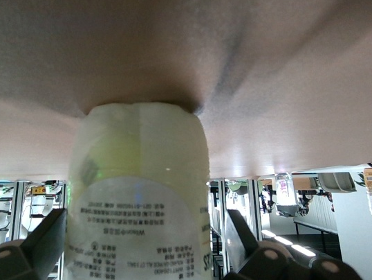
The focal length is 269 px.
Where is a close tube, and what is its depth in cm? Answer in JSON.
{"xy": [140, 196], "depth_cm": 10.8}
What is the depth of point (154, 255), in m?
0.10
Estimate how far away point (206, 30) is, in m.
0.07
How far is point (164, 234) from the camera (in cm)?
10.6
